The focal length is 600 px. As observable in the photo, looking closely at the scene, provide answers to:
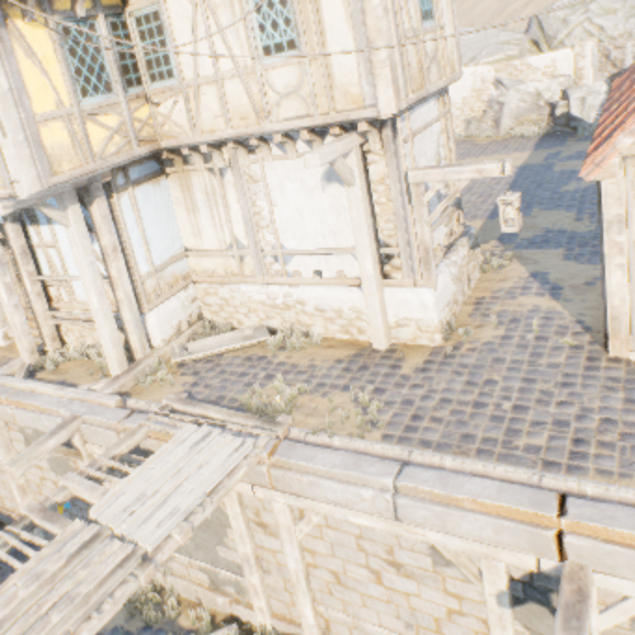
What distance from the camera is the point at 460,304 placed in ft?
38.1

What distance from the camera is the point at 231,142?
10191 mm

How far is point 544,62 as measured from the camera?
80.6 ft

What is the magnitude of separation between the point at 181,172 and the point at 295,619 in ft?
26.2

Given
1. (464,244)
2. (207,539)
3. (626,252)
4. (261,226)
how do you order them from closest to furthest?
(626,252), (207,539), (261,226), (464,244)

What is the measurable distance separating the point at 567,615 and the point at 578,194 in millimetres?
12913

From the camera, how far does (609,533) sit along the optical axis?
21.4 ft

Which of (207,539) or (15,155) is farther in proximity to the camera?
(207,539)

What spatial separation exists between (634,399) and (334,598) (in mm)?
4866

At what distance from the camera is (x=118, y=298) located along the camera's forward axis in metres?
10.9

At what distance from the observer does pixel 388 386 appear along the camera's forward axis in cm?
963

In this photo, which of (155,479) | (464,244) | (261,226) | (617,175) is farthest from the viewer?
(464,244)

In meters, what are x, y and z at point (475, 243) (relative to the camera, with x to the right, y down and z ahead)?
(3.15, -1.58, 12.52)

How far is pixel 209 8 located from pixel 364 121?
123 inches

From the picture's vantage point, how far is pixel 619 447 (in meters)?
7.70

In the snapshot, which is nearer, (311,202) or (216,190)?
(311,202)

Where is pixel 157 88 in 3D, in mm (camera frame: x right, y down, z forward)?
(-2890, -4133, 10055)

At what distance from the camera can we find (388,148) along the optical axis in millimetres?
9420

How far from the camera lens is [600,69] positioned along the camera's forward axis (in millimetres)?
23452

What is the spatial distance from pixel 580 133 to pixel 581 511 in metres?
19.7

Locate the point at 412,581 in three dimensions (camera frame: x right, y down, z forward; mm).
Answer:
(1124, 3255, 8151)

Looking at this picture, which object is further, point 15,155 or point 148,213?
point 148,213

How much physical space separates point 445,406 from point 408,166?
12.5 ft
